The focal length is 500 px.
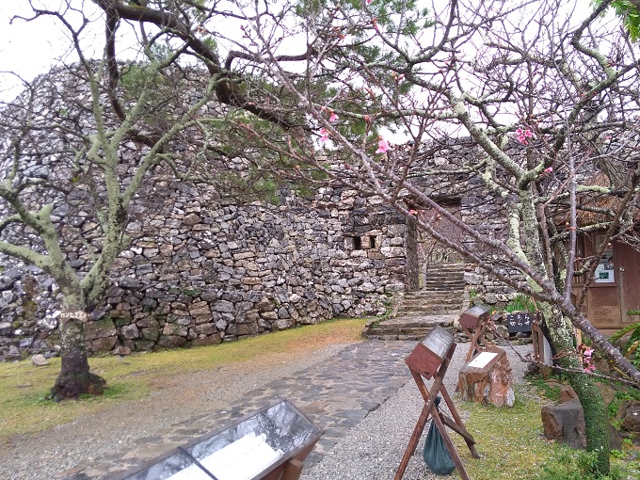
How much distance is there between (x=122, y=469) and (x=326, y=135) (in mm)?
2933

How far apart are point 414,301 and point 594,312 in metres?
3.91

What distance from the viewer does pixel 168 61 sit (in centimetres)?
604

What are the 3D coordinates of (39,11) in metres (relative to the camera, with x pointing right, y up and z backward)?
(-2.93, 2.39, -5.51)

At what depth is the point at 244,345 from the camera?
950 centimetres

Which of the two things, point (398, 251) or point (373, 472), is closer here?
point (373, 472)

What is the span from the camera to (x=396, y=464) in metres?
3.58

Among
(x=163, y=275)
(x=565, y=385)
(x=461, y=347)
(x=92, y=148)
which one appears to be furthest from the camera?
(x=163, y=275)

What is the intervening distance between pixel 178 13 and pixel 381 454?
494cm

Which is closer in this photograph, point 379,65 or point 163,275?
point 379,65

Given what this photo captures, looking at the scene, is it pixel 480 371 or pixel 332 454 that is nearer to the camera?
pixel 332 454

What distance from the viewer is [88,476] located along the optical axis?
12.1ft

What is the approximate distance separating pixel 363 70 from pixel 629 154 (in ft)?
8.95

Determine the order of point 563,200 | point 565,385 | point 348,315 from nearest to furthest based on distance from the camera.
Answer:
point 563,200 < point 565,385 < point 348,315

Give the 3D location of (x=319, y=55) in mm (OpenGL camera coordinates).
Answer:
(2, 929, -2537)

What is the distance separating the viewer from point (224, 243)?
35.3 feet

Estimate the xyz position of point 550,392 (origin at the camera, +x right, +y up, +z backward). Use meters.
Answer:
(2.51, -1.66, -5.24)

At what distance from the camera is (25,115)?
6925 mm

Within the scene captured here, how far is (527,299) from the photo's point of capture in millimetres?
6417

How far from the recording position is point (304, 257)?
39.9 feet

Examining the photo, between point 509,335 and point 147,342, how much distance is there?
6.38 meters

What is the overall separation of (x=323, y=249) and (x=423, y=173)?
7.99 m

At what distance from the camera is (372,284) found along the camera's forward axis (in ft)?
40.8
